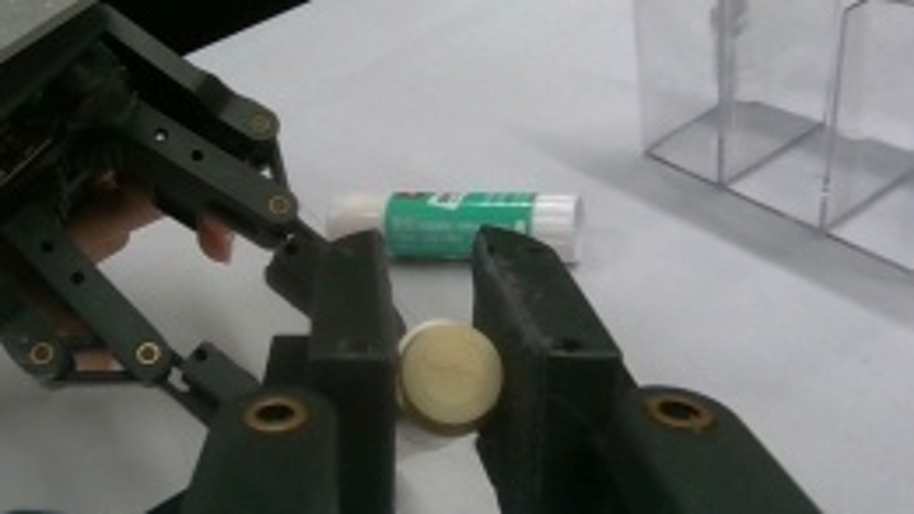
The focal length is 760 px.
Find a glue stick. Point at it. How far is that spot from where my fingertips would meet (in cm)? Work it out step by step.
Where the fingertips would meet: pixel (422, 294), depth ≈ 11.2 cm
Glue stick: pixel (428, 225), depth ≈ 28.2 cm
Forward = object depth − fingertip depth = 28.2 − 11.2 = 17.0 cm
Right of the fingertips ≈ 1.6 cm
Down from the fingertips ≈ -1.6 cm
Distance = √(forward² + right² + down²) = √(17.0² + 1.6² + (-1.6)²) = 17.1 cm
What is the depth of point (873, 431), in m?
0.195
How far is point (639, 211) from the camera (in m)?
0.290
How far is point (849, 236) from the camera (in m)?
0.246
